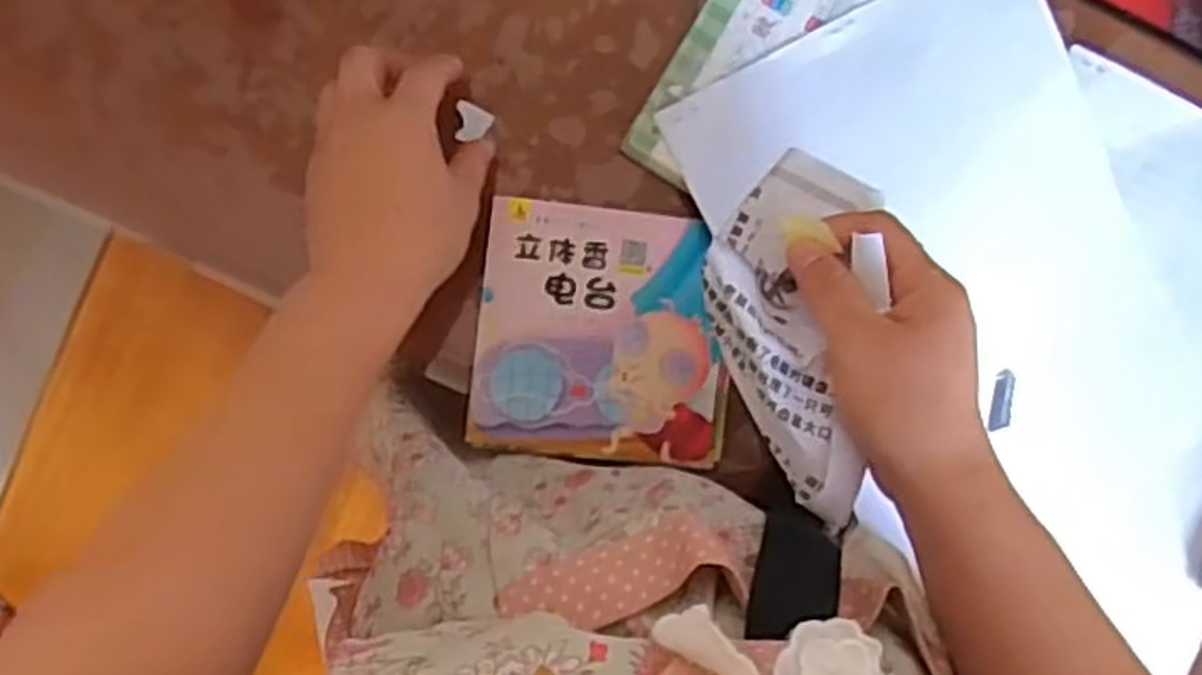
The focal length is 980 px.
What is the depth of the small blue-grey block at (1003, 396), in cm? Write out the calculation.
Endpoints: (1006, 368), (998, 430)
Actual size ≈ 3.4 cm
Apparent size = √((1006 − 998)² + (430 − 368)²) = 63 px
Depth = focal length × actual size / apparent size = 980 × 3.4 / 63 = 52.9 cm
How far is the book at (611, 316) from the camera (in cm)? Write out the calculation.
Endpoints: (599, 207), (599, 460)
Actual size ≈ 13.1 cm
Apparent size = 460 − 207 = 253 px
Depth = focal length × actual size / apparent size = 980 × 13.1 / 253 = 50.7 cm
